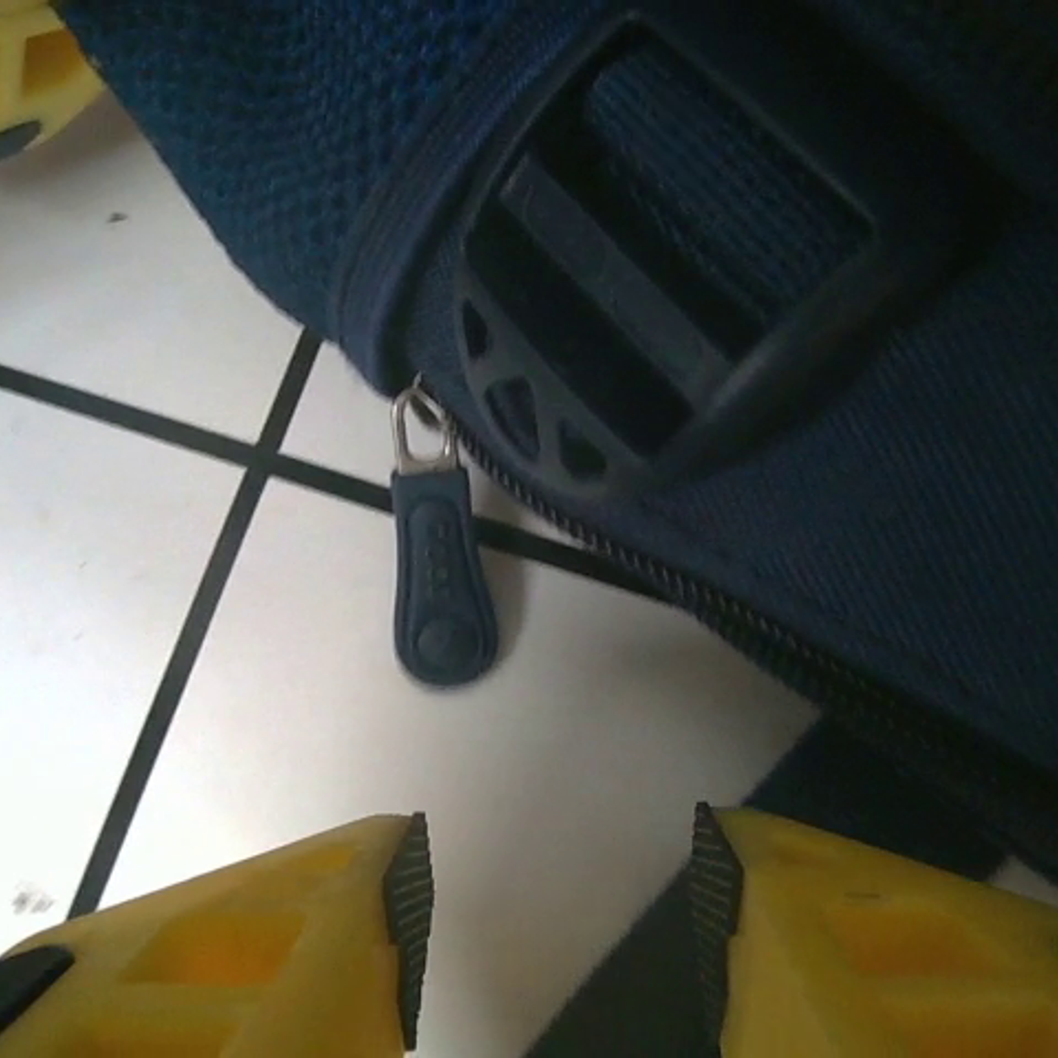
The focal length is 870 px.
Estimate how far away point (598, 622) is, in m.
0.12
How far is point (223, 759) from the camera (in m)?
0.12
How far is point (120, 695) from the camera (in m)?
0.13
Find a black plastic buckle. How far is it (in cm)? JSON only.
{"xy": [589, 375], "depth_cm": 7.2}
